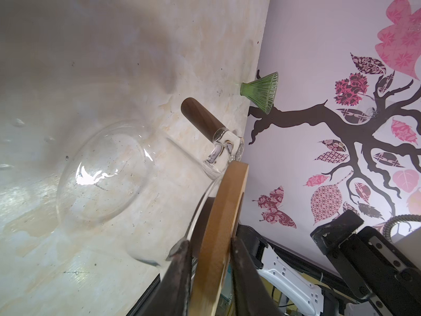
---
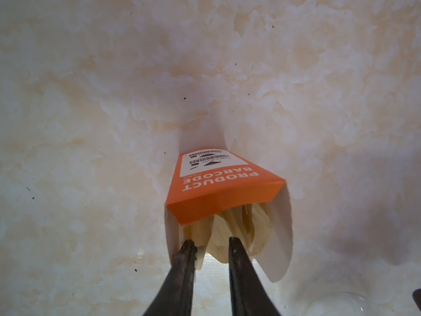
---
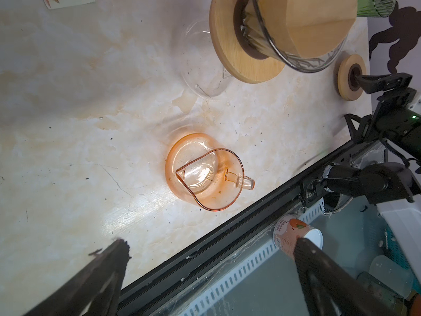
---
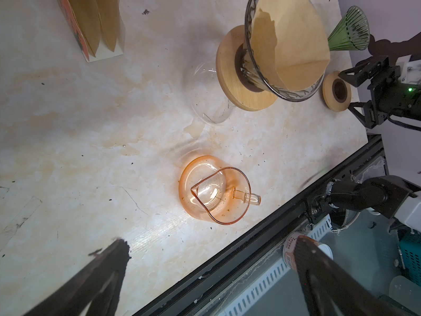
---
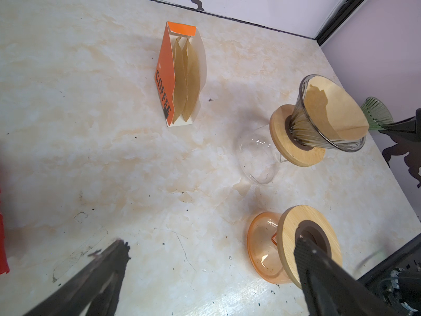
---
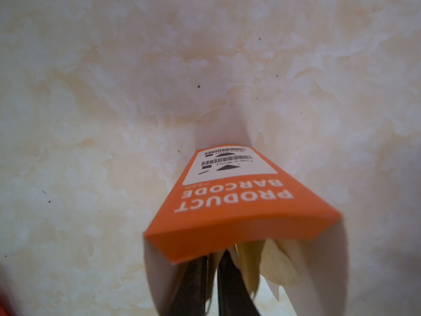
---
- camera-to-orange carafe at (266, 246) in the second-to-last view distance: 12.6 inches
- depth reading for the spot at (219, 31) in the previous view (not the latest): 19.9 inches
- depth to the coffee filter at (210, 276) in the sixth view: 3.0 inches
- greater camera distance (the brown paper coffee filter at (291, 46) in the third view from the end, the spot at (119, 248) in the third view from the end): The brown paper coffee filter at (291, 46) in the third view from the end
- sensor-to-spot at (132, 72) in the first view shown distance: 6.4 inches
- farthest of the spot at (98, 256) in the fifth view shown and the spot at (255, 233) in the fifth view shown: The spot at (255, 233) in the fifth view shown
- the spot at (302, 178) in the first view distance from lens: 25.6 inches
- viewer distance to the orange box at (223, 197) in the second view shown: 3.0 inches
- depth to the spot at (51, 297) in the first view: 6.2 inches
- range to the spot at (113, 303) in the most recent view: 7.8 inches
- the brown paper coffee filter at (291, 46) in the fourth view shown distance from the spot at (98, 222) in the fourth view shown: 13.1 inches
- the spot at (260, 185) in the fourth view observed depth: 15.0 inches
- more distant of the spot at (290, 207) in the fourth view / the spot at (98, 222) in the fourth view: The spot at (290, 207) in the fourth view
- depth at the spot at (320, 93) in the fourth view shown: 18.3 inches
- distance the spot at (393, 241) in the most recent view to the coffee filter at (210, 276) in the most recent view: 7.7 inches
